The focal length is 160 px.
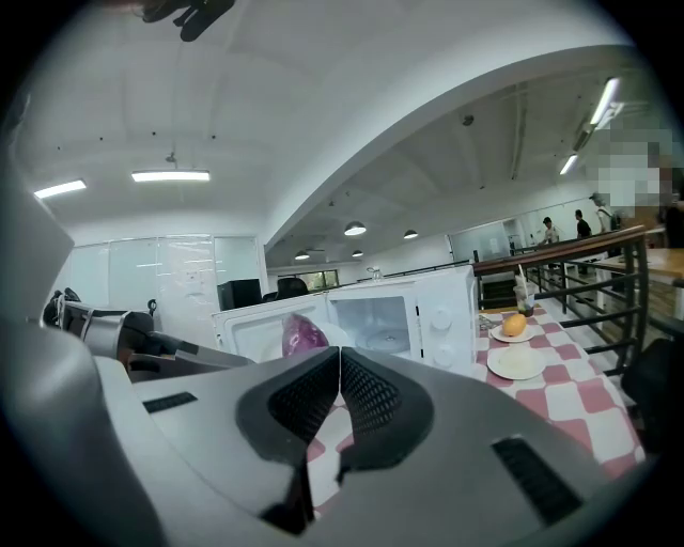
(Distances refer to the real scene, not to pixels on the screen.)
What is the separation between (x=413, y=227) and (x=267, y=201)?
14.548 ft

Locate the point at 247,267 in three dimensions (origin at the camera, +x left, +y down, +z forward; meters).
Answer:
(2.046, -0.096, 3.152)

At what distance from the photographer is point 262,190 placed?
3181 millimetres

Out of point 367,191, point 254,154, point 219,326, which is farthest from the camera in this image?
point 367,191

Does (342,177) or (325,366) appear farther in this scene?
(342,177)

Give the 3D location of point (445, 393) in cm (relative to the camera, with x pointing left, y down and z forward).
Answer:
(-4.2, 5.0, 5.0)

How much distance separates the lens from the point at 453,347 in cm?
25.3

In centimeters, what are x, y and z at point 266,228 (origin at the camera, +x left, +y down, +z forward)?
(169.2, -97.6, 330.6)

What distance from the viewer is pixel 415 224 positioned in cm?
502.4

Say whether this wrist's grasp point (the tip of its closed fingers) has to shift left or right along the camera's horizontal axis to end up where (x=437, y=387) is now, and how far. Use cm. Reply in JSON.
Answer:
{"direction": "right", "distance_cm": 4.8}

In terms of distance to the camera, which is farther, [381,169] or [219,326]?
[381,169]

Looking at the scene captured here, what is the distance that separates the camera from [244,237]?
315.2 centimetres

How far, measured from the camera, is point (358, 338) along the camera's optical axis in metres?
0.60

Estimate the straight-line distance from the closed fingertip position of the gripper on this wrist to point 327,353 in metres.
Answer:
0.01

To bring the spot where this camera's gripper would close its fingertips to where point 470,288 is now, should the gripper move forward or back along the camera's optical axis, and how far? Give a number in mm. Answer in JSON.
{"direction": "forward", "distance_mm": 169}

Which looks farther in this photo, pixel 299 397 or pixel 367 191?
pixel 367 191

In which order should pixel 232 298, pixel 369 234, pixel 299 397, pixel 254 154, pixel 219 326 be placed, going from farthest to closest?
pixel 369 234 > pixel 254 154 > pixel 232 298 > pixel 219 326 > pixel 299 397

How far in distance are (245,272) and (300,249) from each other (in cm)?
246.1

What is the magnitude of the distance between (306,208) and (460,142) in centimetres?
296.6

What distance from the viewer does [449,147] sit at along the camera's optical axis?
2.20 m

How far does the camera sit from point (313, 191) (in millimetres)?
1823

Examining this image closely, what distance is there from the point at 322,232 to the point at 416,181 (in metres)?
3.22

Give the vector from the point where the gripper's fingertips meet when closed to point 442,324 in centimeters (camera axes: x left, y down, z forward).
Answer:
(-18.9, 4.2, 15.3)

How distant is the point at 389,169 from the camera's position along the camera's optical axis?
2.89 meters

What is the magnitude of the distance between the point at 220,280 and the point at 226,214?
4.716ft

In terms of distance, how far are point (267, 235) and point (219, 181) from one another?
1.54 meters

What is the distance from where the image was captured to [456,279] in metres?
0.25
